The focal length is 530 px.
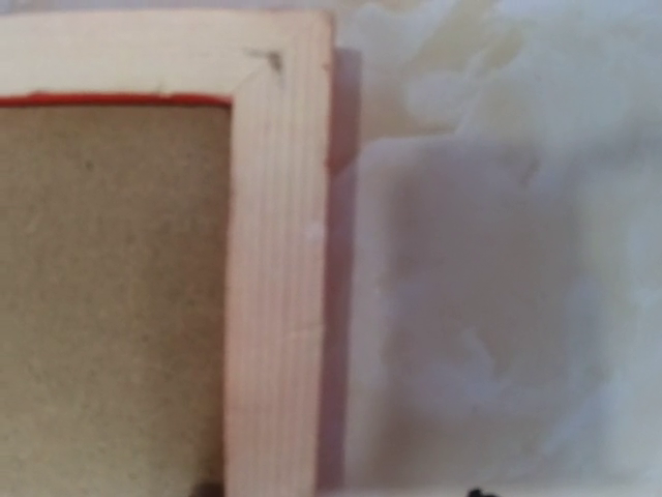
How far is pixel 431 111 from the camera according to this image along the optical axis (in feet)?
0.33

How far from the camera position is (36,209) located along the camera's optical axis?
0.334 ft

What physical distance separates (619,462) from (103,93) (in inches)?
5.30

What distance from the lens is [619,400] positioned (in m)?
0.10

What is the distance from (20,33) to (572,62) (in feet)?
0.37

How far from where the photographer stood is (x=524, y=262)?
10.3cm

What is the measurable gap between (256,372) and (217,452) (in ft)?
0.07

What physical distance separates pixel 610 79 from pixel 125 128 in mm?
101

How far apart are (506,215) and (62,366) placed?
97 mm

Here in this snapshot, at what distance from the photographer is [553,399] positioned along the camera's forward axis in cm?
10.5

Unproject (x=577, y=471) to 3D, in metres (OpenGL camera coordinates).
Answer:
(0.057, -0.050, -0.106)

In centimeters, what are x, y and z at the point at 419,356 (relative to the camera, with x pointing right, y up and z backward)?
(1.9, -2.2, -10.5)

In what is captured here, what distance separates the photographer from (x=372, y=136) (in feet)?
0.33

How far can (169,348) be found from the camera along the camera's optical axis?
0.339ft

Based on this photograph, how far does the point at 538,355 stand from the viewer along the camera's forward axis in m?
0.10

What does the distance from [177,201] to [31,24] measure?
46 mm

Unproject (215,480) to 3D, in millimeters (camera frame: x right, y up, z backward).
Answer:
(-23, -49, -105)

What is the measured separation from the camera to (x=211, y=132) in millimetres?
101
